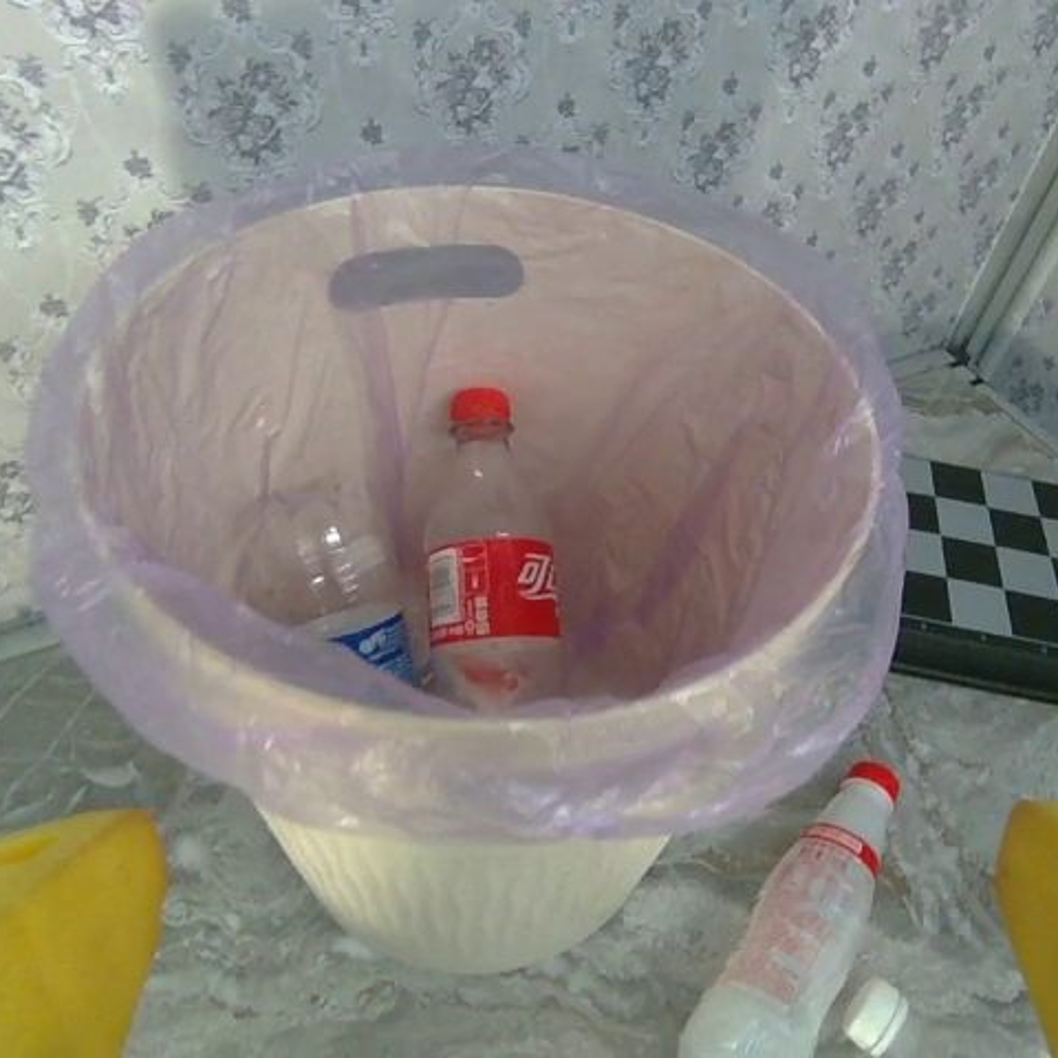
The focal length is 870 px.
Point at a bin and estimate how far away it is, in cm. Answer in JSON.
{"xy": [468, 884], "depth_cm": 31.0}
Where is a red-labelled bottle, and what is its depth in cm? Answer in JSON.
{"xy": [492, 583], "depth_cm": 38.9}
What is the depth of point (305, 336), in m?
0.38
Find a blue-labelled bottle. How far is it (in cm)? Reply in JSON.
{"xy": [338, 583], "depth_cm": 44.5}
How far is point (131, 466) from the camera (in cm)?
28.3
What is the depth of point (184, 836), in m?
0.47
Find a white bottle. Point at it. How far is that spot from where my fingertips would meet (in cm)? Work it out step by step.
Where the fingertips would meet: pixel (576, 855), depth ≈ 9.3 cm
White bottle: pixel (801, 929), depth ≈ 41.5 cm
Forward = object depth − fingertip depth = 41.5 − 9.3 = 32.2 cm
Right of the fingertips ≈ 11.3 cm
Down from the fingertips ≈ 15.7 cm
Distance = √(forward² + right² + down²) = √(32.2² + 11.3² + 15.7²) = 37.6 cm
